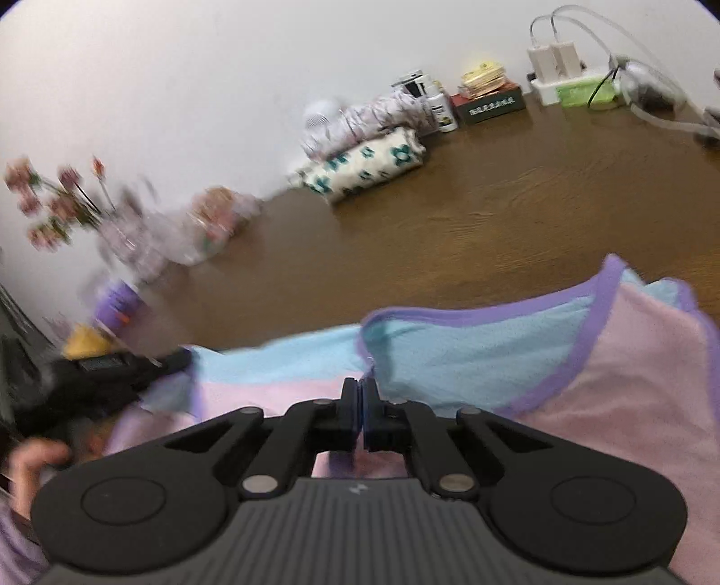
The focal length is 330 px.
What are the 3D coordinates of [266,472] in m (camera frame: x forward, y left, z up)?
(0.059, 0.019, -0.033)

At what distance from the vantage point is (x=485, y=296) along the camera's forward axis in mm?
198

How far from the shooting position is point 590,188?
21.2 centimetres

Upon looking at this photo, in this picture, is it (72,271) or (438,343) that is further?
(72,271)

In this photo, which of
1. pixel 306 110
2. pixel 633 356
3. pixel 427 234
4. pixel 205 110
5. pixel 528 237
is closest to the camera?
pixel 633 356

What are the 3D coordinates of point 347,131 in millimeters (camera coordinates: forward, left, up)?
(372, 17, 213)

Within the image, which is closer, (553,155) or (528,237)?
(528,237)

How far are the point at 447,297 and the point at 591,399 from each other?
11.7 cm

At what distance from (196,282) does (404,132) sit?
1.361 ft

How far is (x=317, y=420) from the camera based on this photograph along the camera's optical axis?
0.09 meters

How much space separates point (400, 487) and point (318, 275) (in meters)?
0.28

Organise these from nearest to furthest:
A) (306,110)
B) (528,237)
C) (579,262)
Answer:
(579,262)
(528,237)
(306,110)

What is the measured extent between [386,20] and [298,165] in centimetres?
34.8

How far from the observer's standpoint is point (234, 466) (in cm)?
6.7

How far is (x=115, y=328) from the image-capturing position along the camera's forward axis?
2.231 feet

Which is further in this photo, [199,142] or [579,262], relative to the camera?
[199,142]

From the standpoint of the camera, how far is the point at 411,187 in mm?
362

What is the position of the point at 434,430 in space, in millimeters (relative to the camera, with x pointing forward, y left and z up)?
(79, -18, -31)

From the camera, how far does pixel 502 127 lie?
0.38 m

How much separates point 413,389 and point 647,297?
12.9cm

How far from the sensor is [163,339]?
0.44 metres

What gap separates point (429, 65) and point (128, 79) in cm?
67.9

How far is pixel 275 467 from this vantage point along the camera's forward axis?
0.06 m
